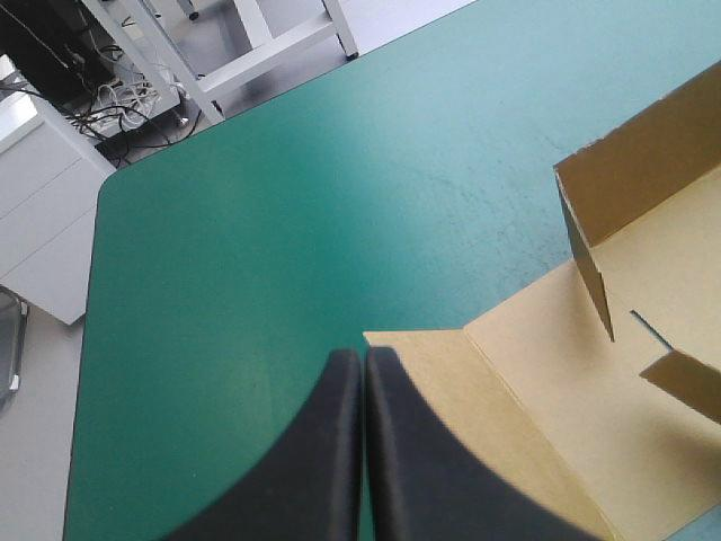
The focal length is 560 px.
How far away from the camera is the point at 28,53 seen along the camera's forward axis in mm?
1302

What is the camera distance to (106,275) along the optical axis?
52.5cm

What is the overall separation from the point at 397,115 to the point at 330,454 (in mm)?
471

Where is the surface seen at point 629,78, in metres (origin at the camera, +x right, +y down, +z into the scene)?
(0.221, -0.133, 0.456)

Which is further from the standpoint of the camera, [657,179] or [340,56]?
[340,56]

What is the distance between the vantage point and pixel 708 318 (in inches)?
12.82

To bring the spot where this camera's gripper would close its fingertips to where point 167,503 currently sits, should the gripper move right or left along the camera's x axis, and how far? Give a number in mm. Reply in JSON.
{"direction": "left", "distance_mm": 130}

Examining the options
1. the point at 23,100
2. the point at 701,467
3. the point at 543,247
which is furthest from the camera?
the point at 23,100

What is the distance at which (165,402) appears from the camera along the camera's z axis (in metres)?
0.427

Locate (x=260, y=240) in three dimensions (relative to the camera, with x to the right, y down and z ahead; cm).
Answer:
(-8.4, -0.2, 48.9)

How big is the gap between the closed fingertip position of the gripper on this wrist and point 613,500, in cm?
24.0

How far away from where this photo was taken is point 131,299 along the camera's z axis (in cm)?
49.8

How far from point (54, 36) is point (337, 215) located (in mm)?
1163

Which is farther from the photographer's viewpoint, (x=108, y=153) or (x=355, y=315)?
(x=108, y=153)

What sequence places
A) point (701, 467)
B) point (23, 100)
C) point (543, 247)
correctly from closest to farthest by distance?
point (701, 467) < point (543, 247) < point (23, 100)

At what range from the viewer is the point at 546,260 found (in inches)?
15.38

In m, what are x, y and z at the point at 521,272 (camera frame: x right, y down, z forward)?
(0.116, 0.021, 0.392)

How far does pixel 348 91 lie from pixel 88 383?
0.358 m

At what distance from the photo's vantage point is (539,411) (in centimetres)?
33.0

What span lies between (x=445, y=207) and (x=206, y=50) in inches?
50.40

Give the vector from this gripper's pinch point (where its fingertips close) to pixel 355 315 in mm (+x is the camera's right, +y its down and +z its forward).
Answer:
(-2, 23, 295)

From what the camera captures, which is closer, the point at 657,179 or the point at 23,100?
the point at 657,179

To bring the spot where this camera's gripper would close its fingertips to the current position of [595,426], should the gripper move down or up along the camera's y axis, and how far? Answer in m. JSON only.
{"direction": "down", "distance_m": 0.071}

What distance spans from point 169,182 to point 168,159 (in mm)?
36

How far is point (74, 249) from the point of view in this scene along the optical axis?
1217 mm

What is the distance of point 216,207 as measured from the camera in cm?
53.2

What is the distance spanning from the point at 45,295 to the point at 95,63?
0.578 metres
